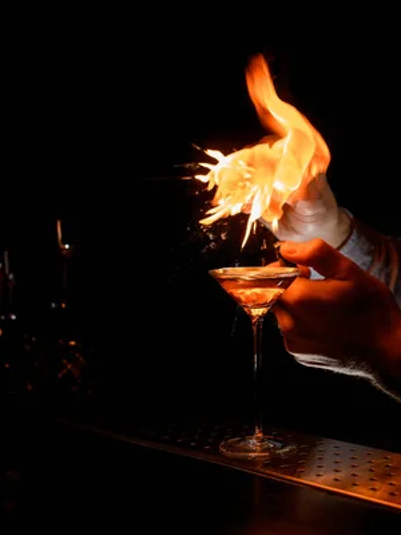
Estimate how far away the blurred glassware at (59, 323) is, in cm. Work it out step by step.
Opposite edges: (57, 219), (66, 404)
True size ≈ 23.2 cm
Apparent size = √((66 - 57)² + (404 - 219)²) = 185 px
Focal length ≈ 1150 px
Distance = focal length × true size / apparent size = 1150 × 23.2 / 185 = 144.2 cm
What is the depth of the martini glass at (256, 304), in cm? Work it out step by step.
Opposite edges: (253, 266), (260, 458)
True size ≈ 17.8 cm
Apparent size = √((260 - 253)² + (458 - 266)²) = 192 px
Distance = focal length × true size / apparent size = 1150 × 17.8 / 192 = 106.6 cm
